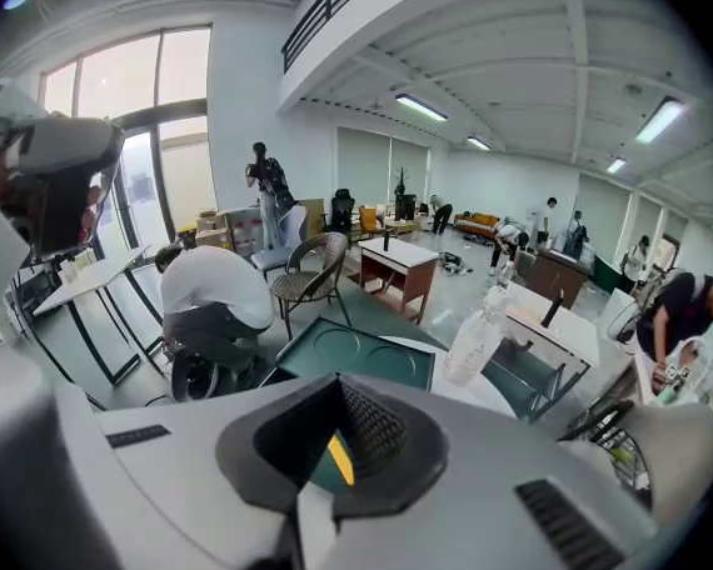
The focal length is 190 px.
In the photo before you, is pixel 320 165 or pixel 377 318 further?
pixel 320 165

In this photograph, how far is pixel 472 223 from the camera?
500.7 cm

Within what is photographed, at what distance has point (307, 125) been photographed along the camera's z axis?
9.813ft

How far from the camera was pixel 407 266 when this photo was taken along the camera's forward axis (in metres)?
1.40

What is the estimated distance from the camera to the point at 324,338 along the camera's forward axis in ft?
1.16

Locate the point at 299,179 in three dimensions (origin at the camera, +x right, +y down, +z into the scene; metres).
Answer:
(-1.134, -2.164, 3.447)

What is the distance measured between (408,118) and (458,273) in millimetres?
3628

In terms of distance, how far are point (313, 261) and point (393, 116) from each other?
3.91 meters

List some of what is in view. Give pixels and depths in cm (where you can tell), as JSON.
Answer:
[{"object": "screwdriver", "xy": [342, 459]}, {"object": "green box", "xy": [358, 361], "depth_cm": 31.3}]

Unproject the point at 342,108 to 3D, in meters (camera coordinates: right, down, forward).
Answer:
(-0.233, -3.737, 3.108)

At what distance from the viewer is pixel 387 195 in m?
4.99

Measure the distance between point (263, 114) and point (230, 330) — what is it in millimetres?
3830

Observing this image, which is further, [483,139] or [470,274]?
[483,139]

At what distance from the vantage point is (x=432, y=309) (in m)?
2.22

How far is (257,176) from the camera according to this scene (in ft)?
6.93

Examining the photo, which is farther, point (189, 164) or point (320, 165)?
point (320, 165)

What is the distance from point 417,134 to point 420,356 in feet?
19.70

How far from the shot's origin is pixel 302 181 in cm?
350.2
